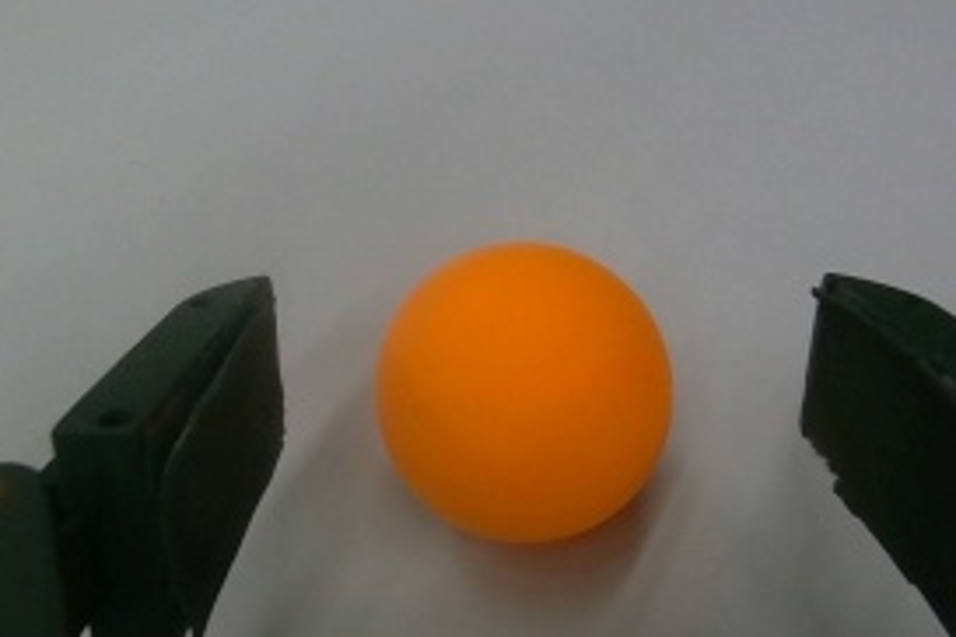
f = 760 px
Depth of the orange ball from the viewer? [inches] -> roughly 3.4 inches
Is the orange ball's width under 1.9 inches? -> yes
